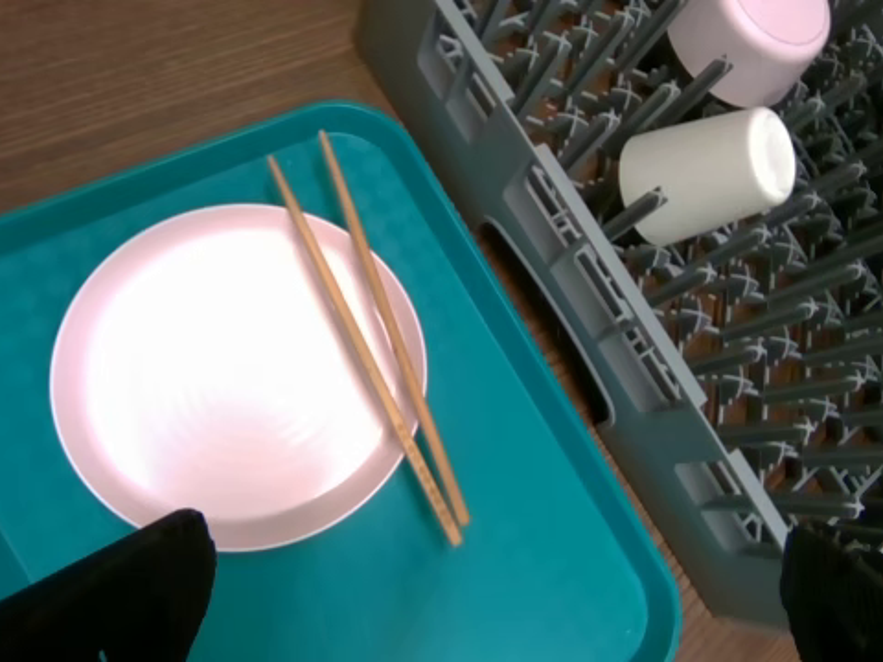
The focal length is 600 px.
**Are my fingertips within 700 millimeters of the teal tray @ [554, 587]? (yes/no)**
Yes

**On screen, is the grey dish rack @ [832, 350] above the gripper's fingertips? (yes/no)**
Yes

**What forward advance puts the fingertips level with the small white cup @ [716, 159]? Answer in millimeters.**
About 276 millimeters

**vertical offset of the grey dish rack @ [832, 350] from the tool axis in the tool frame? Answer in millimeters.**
129 millimeters down

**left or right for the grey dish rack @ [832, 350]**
Right

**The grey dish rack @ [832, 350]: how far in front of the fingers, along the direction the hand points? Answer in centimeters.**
About 31.1 centimeters

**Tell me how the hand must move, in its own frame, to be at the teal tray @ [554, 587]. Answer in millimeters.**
34 millimeters right; 227 millimeters down; 187 millimeters forward

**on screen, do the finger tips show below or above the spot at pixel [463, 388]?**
Below

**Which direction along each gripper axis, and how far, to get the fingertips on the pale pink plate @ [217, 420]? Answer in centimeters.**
15.1 centimeters left; 11.1 centimeters down; 19.5 centimeters forward

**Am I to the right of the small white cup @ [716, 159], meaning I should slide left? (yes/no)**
No

